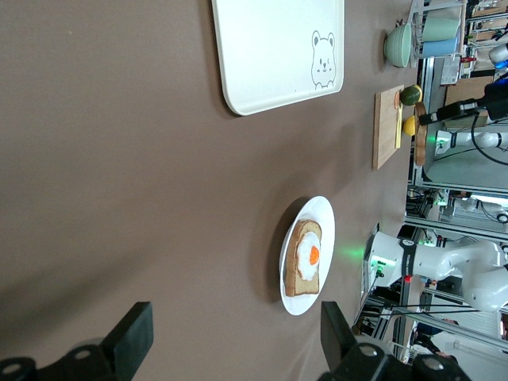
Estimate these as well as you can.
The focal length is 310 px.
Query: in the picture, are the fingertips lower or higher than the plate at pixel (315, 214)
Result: Lower.
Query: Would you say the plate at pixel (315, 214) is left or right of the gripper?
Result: Right.
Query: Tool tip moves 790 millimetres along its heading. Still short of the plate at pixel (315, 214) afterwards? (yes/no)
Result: No.
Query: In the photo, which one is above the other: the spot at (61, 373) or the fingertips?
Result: The fingertips.
